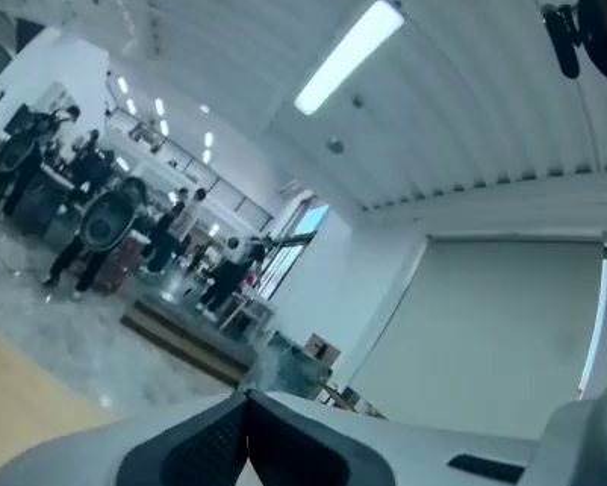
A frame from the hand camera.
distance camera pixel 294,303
From the lens, pixel 294,303 is about 347.0 cm away.
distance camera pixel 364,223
From the lens, pixel 364,223 is about 337.4 cm away.
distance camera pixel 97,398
From the lens, pixel 97,398 is about 70.9 cm away.
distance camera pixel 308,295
From the lens, pixel 308,295 is about 333.5 cm away.
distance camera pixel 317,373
From the lens, pixel 317,373 is about 188.3 cm away.
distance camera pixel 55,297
From the lens, pixel 55,297 is about 107.9 cm away.
